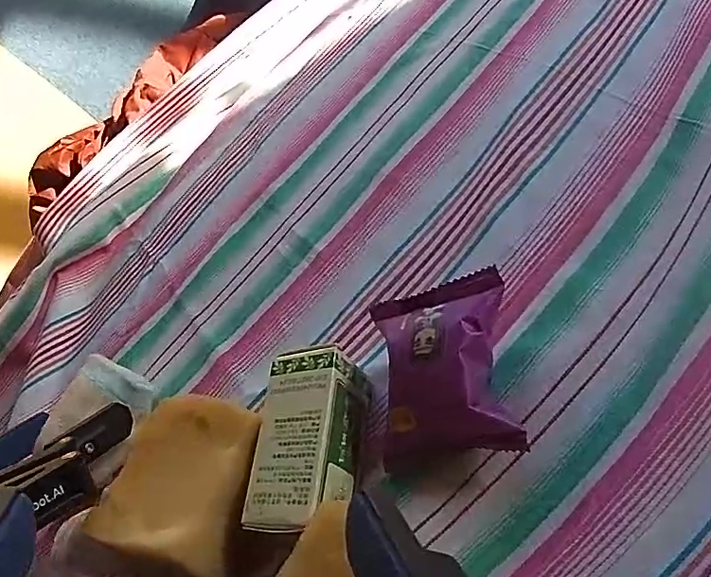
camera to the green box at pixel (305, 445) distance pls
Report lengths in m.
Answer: 0.206 m
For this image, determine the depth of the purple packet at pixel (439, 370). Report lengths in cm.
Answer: 19.3 cm
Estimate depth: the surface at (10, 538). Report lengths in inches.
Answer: 3.3 in
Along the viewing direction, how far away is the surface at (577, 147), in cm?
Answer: 24.8 cm
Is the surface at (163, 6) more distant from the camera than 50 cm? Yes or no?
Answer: Yes
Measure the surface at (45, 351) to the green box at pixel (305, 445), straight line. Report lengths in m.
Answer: 0.257 m
